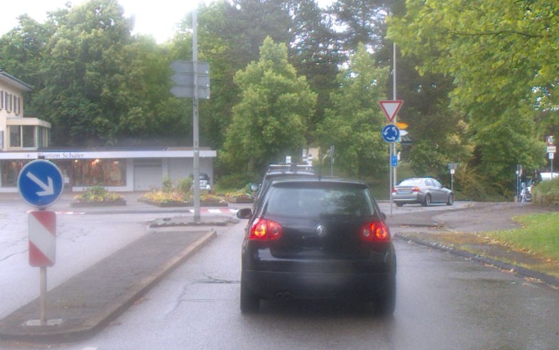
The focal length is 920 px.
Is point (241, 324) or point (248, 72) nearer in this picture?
point (241, 324)

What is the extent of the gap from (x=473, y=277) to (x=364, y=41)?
62706 mm

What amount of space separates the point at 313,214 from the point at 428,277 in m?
4.84

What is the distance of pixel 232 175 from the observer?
75.3 m

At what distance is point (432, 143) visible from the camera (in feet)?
239

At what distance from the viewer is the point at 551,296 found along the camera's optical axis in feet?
39.3

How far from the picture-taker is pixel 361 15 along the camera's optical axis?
3020 inches

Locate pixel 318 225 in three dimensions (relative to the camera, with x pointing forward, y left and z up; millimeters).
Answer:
(9547, -411, -498)

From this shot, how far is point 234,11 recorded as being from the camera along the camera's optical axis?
244 feet

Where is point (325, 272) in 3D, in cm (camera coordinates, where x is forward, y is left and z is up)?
(949, -48, -96)

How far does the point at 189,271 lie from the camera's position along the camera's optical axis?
563 inches

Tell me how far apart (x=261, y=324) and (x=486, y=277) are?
18.1 feet

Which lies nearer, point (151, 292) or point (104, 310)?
point (104, 310)

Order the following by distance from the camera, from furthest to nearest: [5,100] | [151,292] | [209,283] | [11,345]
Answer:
[5,100] > [209,283] > [151,292] > [11,345]

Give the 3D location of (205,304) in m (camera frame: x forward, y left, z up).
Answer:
(10.85, 0.87, -1.46)

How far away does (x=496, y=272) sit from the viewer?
14.8 metres

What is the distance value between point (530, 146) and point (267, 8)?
24.8 m

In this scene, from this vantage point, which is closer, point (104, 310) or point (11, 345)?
point (11, 345)

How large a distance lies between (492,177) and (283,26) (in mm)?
21413

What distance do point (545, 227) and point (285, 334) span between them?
1396cm

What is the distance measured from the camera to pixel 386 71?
227ft

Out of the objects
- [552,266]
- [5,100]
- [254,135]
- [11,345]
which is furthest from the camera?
[5,100]

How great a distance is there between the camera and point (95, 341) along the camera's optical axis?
27.4ft
